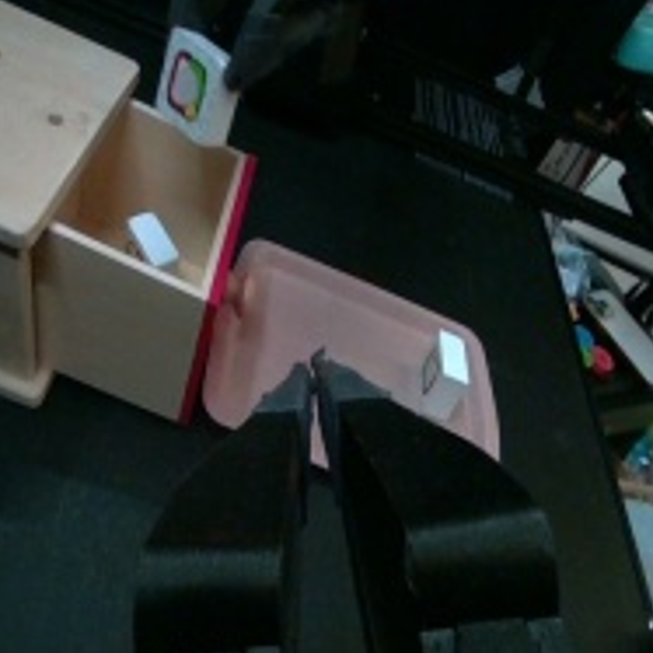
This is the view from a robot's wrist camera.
range to pixel <57, 305> (centimeters):
32.6
dist pixel <61, 8> to the drawer located at <144, 239> (centimeters):
36.8
3D dist pixel <452, 602> to pixel <22, 47> (centimeters):
40.9
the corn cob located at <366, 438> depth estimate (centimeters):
no corn cob in this image
